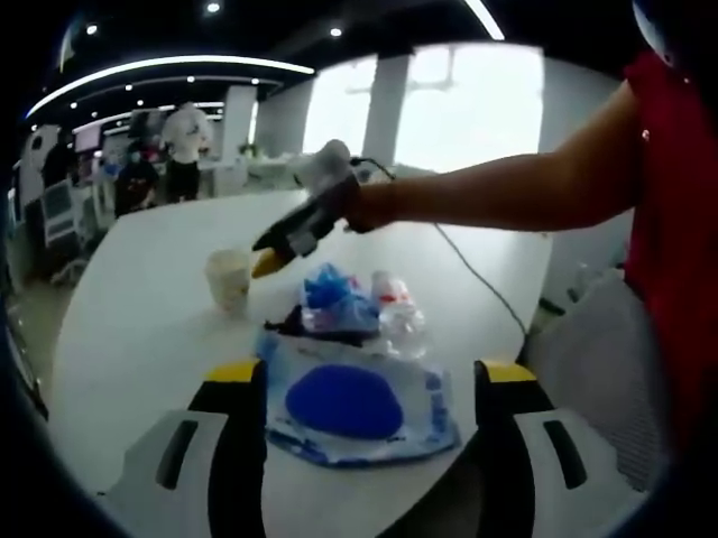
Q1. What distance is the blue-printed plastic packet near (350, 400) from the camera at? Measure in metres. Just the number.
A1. 0.204

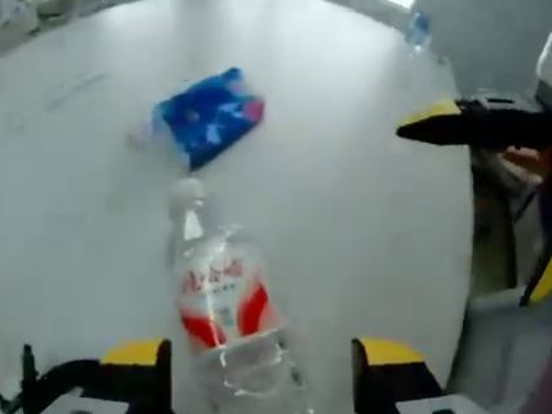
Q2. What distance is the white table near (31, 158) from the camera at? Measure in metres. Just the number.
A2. 0.206

